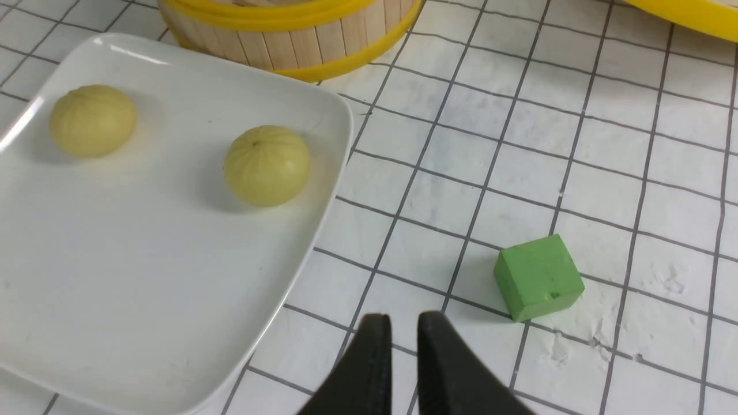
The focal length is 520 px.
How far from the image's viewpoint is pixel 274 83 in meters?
0.376

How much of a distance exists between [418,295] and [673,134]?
211 millimetres

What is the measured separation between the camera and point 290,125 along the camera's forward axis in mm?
370

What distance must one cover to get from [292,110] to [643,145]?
0.800ft

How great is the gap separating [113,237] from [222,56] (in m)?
0.151

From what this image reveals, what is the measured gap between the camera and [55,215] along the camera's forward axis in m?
0.348

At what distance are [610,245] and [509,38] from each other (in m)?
0.185

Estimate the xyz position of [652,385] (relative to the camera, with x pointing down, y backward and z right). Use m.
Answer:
(0.091, -0.285, 0.148)

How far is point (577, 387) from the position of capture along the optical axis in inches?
11.27

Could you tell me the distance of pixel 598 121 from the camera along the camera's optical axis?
37.0 centimetres

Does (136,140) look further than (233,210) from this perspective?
Yes

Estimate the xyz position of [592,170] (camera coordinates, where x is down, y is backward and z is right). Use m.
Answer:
(-0.031, -0.351, 0.142)

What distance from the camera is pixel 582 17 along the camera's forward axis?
1.372ft

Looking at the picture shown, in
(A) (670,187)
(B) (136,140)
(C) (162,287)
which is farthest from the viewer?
(B) (136,140)

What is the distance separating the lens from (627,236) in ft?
1.071

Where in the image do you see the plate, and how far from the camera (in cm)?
(144, 259), 33.0 cm

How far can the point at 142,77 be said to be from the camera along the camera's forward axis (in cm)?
39.6

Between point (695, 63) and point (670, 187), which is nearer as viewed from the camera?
point (670, 187)
